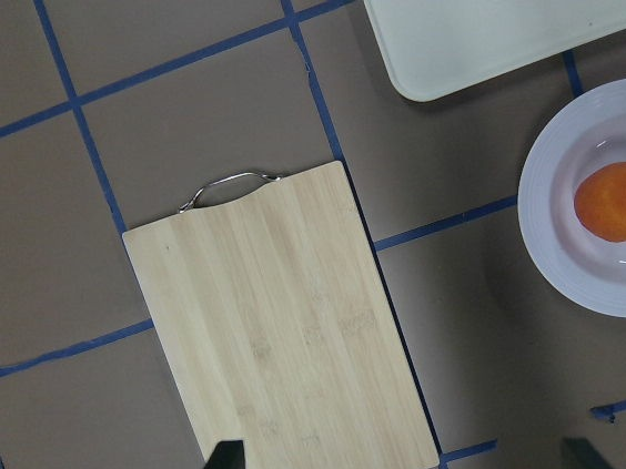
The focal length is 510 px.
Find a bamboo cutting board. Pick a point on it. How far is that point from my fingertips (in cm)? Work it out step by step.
Where the fingertips would meet: pixel (398, 452), depth ≈ 16.0 cm
Bamboo cutting board: pixel (262, 285), depth ≈ 53.4 cm
Ahead = object depth − fingertip depth = 53.4 − 16.0 = 37.4 cm
Right of the fingertips ≈ -11.2 cm
Down from the fingertips ≈ -3.9 cm
Total distance = √(ahead² + right² + down²) = √(37.4² + (-11.2)² + (-3.9)²) = 39.2 cm
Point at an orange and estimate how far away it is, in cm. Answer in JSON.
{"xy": [619, 202], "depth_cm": 45.2}
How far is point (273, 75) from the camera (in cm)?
51.8
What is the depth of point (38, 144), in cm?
54.4
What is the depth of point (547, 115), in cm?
50.6
